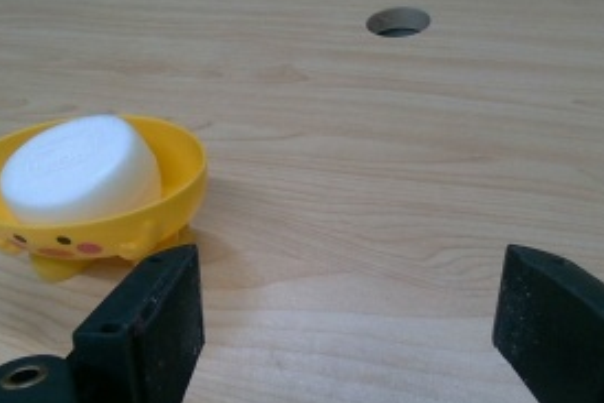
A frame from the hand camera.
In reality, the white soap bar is 6.3 centimeters wide.
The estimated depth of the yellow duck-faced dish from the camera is 19.7 centimeters.
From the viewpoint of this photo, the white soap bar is 20.3 centimeters away.
